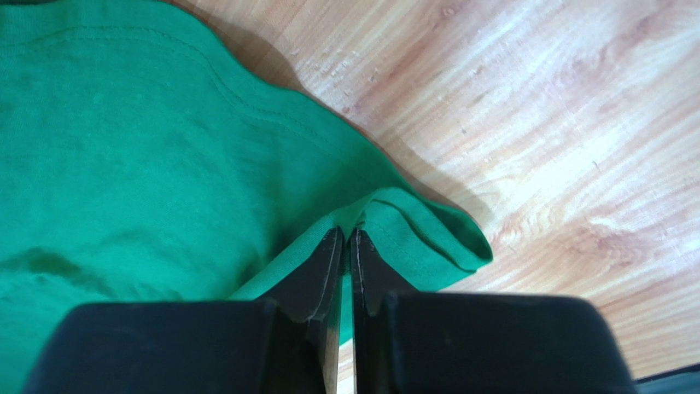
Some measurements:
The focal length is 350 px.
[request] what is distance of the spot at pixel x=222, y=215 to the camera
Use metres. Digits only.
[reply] 0.214
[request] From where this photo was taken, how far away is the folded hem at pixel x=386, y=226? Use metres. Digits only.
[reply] 0.187
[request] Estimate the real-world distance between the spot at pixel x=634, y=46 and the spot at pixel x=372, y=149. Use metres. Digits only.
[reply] 0.111
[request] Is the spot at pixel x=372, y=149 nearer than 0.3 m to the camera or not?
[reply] Yes
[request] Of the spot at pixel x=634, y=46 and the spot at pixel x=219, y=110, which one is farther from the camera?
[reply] spot at pixel x=219, y=110
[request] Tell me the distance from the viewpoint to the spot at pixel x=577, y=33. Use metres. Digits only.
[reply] 0.135
